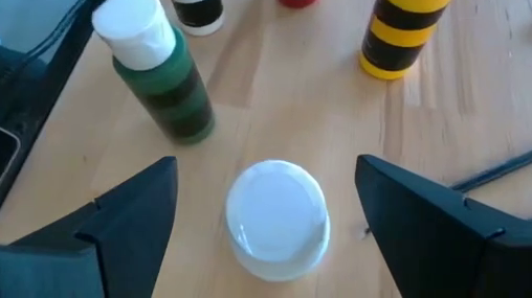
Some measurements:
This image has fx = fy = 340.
1. Would you agree or disagree with calling it a mistake to say the teal bottle at (154,63) is right of the gripper from the camera's view?
Agree
2. If the gripper always grabs whichever remaining object is closest to the camera, would it grab the teal bottle at (154,63) later than the white-capped paint bottle at (203,6)?
No
3. If the picture loses rows of pixels from its bottom, does the white-capped paint bottle at (203,6) outlast the teal bottle at (154,63)?
Yes
